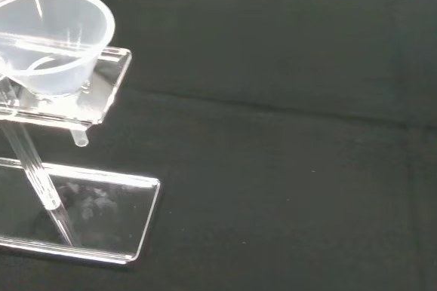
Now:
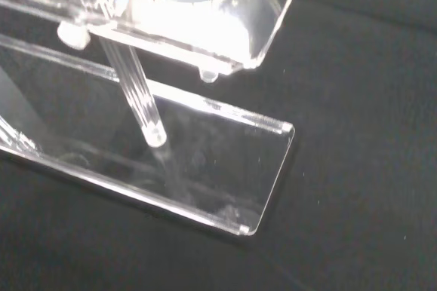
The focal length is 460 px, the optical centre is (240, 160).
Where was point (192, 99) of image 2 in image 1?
[78, 171]
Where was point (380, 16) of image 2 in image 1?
[214, 98]
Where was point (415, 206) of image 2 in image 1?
[250, 220]
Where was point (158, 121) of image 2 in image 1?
[52, 189]
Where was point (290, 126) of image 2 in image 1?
[156, 179]
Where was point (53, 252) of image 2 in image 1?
out of view
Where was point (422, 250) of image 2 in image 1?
[257, 249]
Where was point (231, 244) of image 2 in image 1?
[118, 271]
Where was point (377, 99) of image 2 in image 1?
[218, 153]
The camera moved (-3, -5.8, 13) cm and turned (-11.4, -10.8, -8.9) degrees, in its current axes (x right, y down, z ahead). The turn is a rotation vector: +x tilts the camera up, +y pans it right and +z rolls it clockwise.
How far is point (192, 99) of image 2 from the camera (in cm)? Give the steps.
In image 1: (78, 171)
Lens distortion: small
Corrected for the turn = (78, 171) rotated by (11.4, 10.8, 8.9) degrees = (175, 62)
Parallax in y = 62 - 99 = -37 px
Pixels from centre = 62 - 160 = -98 px
Depth = (focal length × move down - pixels from centre × move ahead) / parallax = (460 × (-5.8) - (-98) × 13) / (-37) = (-2668 - (-1274)) / (-37) = -1394 / (-37) = 37.7 cm
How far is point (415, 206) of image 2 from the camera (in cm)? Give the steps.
In image 1: (250, 220)
Lens distortion: small
Corrected for the turn = (250, 220) rotated by (11.4, 10.8, 8.9) degrees = (335, 136)
Parallax in x = 335 - 415 = -80 px
Pixels from centre = 335 - 240 = 95 px
Depth = (focal length × move right - pixels from centre × move ahead) / parallax = (460 × (-3) - 95 × 13) / (-80) = (-1380 - 1235) / (-80) = -2615 / (-80) = 32.7 cm
